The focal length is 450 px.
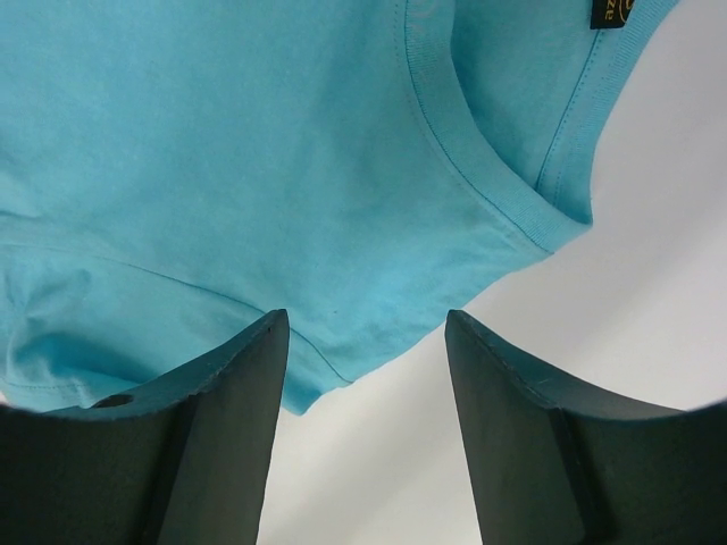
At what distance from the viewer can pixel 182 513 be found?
7.0 centimetres

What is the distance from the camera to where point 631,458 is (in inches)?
1.95

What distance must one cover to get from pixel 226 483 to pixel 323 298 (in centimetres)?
13.3

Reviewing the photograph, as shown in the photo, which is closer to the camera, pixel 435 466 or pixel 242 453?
pixel 242 453

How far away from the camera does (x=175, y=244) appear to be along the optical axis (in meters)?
0.21

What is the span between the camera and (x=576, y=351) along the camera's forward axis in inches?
9.45

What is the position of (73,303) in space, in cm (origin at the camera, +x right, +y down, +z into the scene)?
(-15.1, 1.5, 22.5)

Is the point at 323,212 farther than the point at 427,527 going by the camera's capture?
No

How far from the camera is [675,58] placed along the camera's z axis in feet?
0.54

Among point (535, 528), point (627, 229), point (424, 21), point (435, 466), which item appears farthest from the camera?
point (435, 466)

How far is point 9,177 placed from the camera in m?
0.20

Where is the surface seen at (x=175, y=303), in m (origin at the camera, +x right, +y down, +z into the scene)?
(-0.098, 0.014, 0.225)

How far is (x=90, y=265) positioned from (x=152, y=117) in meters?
0.08

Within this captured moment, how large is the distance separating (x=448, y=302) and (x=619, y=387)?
0.391 feet

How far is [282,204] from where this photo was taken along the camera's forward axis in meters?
0.20

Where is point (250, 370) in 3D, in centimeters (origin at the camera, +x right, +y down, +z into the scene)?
(-2.8, 2.3, 10.7)

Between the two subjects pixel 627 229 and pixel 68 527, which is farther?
pixel 627 229

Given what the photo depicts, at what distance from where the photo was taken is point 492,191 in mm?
184

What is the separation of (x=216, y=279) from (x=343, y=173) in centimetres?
8.3

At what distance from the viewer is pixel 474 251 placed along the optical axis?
0.679ft

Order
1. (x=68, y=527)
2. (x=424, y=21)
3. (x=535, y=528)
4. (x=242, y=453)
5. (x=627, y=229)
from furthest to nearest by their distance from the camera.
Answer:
(x=627, y=229), (x=424, y=21), (x=242, y=453), (x=535, y=528), (x=68, y=527)

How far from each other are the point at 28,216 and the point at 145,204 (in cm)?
5.9

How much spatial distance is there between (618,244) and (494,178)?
0.249 ft
